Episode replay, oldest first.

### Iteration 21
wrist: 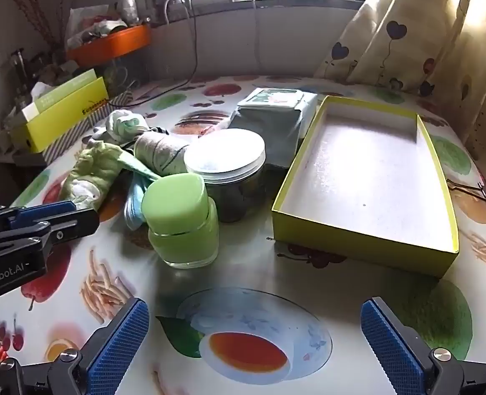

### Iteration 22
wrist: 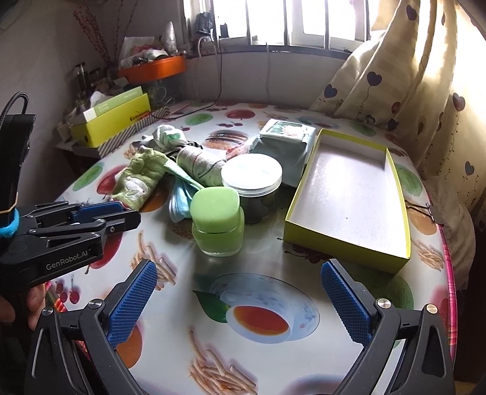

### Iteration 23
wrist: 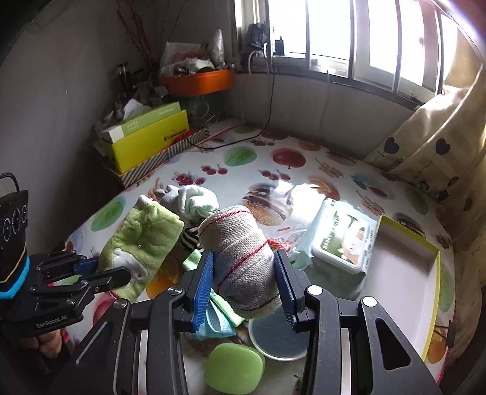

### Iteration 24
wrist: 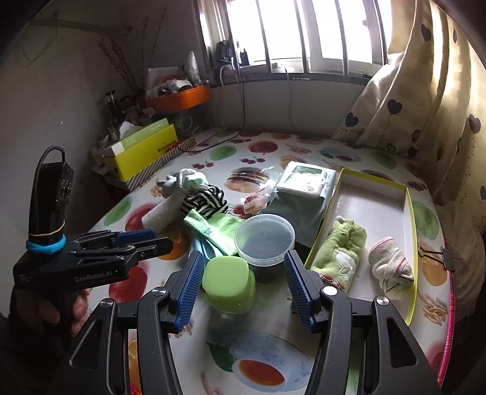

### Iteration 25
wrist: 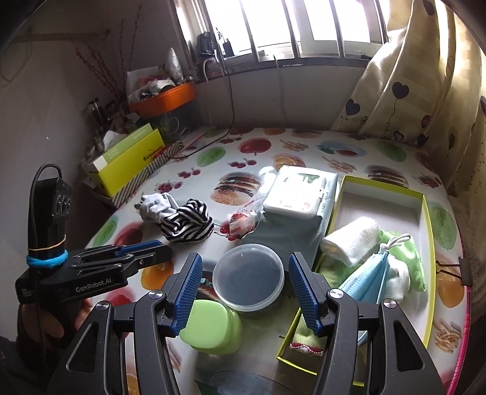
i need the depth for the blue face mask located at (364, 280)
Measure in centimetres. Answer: 12
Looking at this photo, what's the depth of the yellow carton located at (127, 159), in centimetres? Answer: 52
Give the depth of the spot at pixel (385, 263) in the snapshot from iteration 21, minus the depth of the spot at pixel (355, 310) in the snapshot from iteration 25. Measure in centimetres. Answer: 11
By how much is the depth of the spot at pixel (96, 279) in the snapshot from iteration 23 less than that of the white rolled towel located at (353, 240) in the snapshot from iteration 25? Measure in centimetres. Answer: 6
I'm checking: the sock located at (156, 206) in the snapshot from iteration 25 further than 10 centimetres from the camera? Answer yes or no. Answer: Yes.
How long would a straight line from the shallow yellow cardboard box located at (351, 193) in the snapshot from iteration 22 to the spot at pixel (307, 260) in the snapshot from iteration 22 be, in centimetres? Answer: 14
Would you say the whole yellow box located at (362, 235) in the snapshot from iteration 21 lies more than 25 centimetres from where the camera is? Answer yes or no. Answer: No.
